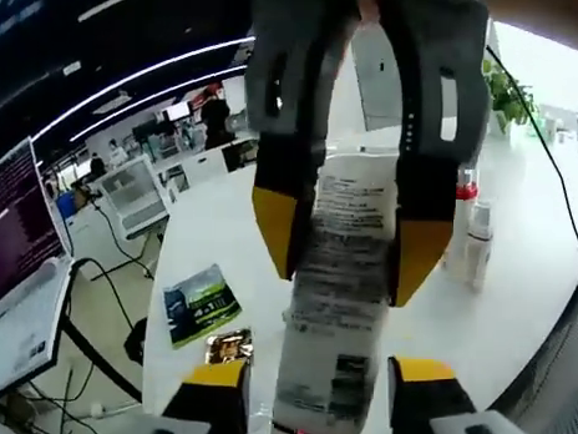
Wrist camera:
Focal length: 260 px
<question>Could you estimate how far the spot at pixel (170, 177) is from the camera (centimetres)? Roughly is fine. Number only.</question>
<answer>235</answer>
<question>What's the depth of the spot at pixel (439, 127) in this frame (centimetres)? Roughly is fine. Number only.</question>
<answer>7</answer>
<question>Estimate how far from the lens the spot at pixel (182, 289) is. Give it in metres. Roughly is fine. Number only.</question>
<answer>0.43</answer>
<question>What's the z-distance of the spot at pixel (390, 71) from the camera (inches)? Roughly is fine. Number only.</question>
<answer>116</answer>
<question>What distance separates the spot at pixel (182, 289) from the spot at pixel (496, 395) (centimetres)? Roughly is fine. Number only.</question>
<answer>48</answer>
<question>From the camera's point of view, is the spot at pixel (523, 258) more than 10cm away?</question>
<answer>yes</answer>
